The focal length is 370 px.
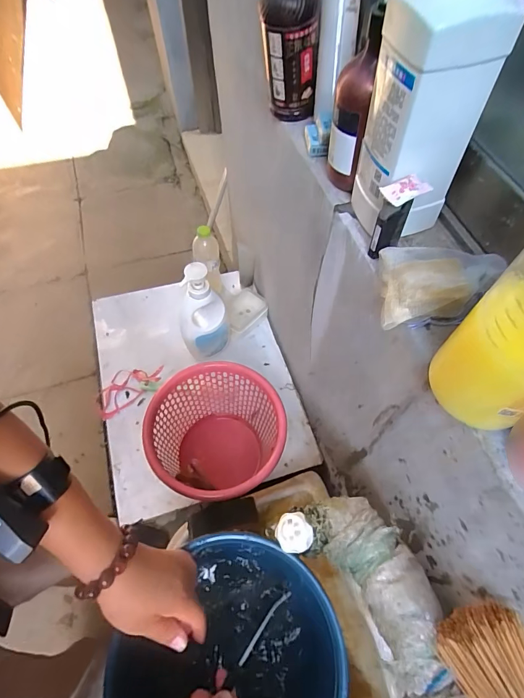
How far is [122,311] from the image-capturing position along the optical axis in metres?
1.03

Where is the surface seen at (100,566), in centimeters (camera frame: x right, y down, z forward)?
(-15.0, 20.2, 34.5)

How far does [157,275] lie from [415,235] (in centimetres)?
140.9

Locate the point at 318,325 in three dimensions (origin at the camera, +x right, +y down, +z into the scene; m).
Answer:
(0.099, -0.042, 0.654)

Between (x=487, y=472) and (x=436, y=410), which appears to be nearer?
(x=487, y=472)

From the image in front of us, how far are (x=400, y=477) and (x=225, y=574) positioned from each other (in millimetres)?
321

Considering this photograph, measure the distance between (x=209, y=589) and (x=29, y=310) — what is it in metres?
1.35

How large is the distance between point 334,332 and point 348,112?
0.929 feet

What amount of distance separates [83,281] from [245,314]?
93.9 cm

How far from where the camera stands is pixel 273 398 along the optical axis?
681 millimetres

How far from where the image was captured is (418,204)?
39.1 centimetres

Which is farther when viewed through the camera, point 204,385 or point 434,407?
point 204,385

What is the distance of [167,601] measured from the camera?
0.38 meters

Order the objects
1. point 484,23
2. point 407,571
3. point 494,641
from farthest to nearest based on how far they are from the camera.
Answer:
point 407,571
point 494,641
point 484,23

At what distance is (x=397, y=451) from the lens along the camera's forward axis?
0.46 meters

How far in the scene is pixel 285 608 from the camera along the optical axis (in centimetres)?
55.9

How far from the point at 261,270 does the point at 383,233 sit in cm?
59.5

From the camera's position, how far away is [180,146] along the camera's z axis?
6.230ft

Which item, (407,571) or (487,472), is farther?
(407,571)

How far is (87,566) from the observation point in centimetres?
34.6

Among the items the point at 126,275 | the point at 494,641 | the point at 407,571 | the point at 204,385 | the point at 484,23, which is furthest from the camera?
the point at 126,275

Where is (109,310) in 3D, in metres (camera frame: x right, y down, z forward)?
(-0.422, -0.107, 1.029)

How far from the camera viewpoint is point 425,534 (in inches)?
17.75
